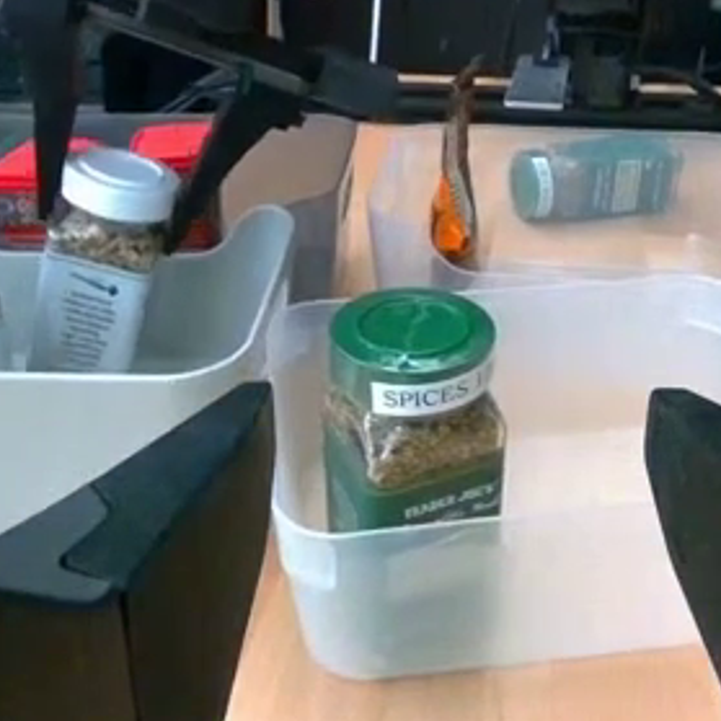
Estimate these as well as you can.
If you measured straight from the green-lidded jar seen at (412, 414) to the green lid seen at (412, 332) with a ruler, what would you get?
0.023 m
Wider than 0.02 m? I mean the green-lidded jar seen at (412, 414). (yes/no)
Yes
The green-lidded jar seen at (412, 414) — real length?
0.064 m
